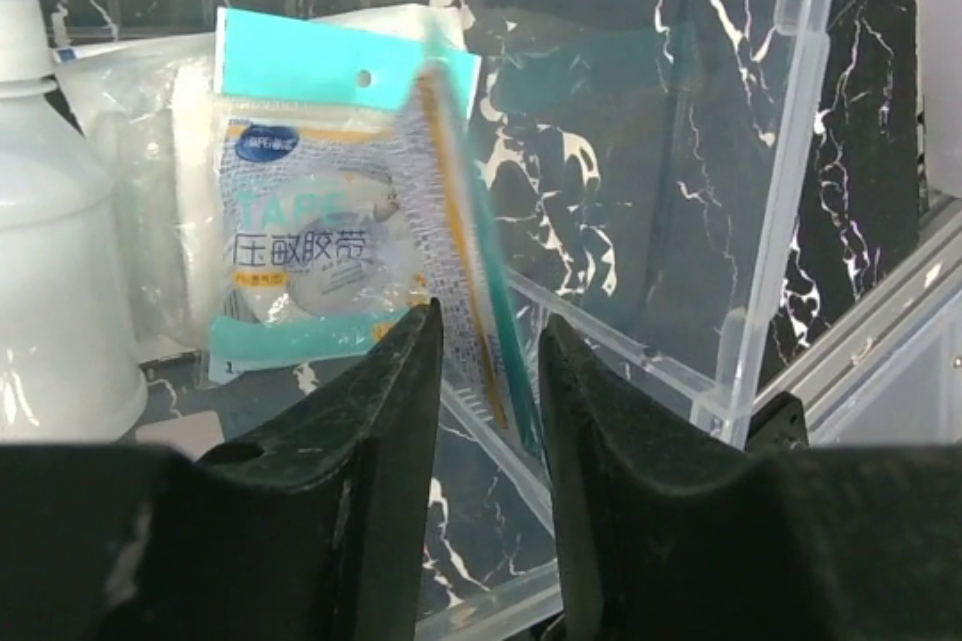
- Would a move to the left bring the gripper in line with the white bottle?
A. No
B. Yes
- B
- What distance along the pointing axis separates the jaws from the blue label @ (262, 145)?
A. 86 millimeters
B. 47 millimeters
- B
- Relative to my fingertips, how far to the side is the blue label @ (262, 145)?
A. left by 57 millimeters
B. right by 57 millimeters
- A
